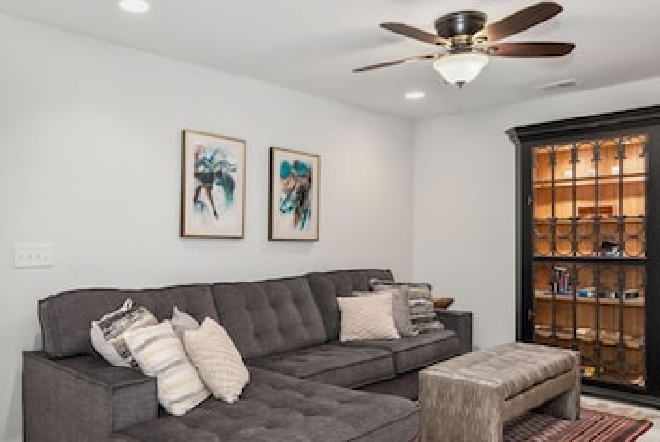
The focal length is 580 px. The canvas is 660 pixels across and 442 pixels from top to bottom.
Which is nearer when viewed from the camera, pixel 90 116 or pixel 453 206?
pixel 90 116

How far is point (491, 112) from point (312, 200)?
200 centimetres

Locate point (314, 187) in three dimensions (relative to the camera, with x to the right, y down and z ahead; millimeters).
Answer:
(-152, -283, 5011)

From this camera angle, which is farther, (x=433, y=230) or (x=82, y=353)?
(x=433, y=230)

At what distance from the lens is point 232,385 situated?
269cm

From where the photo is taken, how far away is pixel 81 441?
2.53 meters

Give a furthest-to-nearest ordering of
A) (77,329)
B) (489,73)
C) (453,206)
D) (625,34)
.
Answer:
(453,206) > (489,73) > (625,34) > (77,329)

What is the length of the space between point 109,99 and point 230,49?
85 centimetres

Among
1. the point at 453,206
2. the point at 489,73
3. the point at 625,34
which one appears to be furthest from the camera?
the point at 453,206

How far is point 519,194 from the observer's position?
16.5 ft

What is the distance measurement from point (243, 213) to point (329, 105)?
4.68ft

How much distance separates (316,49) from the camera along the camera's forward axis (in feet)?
12.7

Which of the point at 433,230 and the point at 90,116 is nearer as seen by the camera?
the point at 90,116

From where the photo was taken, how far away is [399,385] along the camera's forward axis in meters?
4.03

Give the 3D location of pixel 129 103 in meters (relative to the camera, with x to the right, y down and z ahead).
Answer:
(-1.31, -0.76, 3.69)

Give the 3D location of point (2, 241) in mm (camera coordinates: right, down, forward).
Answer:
(-1816, 115, 3059)

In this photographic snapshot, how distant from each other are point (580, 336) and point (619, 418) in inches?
33.3

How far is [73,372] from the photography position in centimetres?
263

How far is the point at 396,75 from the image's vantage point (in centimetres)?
449

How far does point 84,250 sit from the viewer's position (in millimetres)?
3420

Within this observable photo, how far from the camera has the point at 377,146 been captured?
18.8ft

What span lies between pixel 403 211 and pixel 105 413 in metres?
4.16

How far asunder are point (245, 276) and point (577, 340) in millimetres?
2725
